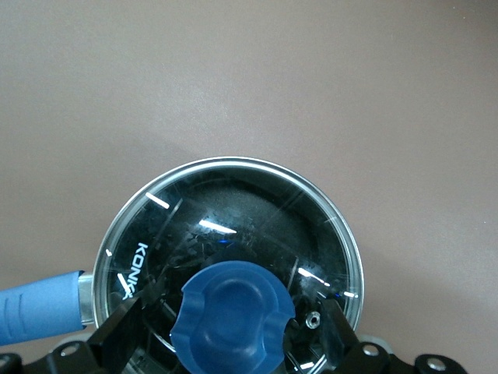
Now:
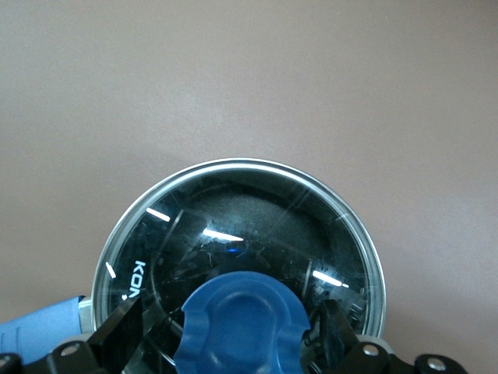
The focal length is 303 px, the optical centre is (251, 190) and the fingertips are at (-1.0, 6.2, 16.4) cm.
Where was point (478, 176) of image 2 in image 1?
[459, 194]
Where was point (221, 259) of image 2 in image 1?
[218, 249]
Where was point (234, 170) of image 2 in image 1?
[238, 167]
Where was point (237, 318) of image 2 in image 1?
[230, 302]
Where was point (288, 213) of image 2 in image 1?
[281, 211]
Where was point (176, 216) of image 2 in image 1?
[175, 205]
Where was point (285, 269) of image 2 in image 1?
[276, 263]
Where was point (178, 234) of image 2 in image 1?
[180, 221]
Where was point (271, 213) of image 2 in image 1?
[265, 210]
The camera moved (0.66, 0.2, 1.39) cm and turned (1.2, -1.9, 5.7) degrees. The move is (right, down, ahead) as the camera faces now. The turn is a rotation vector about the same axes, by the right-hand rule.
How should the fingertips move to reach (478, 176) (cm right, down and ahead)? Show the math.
Same point in image 1: (459, 194)
Lens distortion: small
Without the rotation = (459, 194) rotated by (-1.2, 1.9, -5.7) degrees = (474, 179)
Shift in x = 474 - 478 = -4 px, too small to triangulate
Depth ≈ 27.2 cm
Right of the camera ≈ 20.6 cm
Down from the camera ≈ -1.3 cm
From the fingertips = (right, down, depth) - fingertips = (20.6, -1.3, 27.2) - (-1.0, 6.2, 16.4) = (21.6, -7.5, 10.8) cm
Would the fingertips close on that exact spot? no
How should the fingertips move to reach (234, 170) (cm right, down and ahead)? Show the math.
Same point in image 1: (238, 167)
Lens distortion: small
Without the rotation = (238, 167) rotated by (-1.2, 1.9, -5.7) degrees = (246, 174)
Shift in x = 246 - 234 = 12 px
Pixels from centre = 246 - 251 = -5 px
Depth = (focal length × move right - pixels from centre × move ahead) / shift = (303 × 0.66 - (-5) × 1.39) / 12 = (199.98 - (-6.95)) / 12 = 206.93 / 12 = 17.2 cm
Right of the camera = (x - centre x) × depth / focal length = (234 - 251) × 17.2 / 303 = -1.0 cm
Down from the camera = (y - centre y) × depth / focal length = (170 - 190) × 17.2 / 303 = -1.1 cm
From the fingertips = (right, down, depth) - fingertips = (-1.0, -1.1, 17.2) - (-1.0, 6.2, 16.4) = (0.0, -7.3, 0.8) cm
Would the fingertips close on that exact spot? no
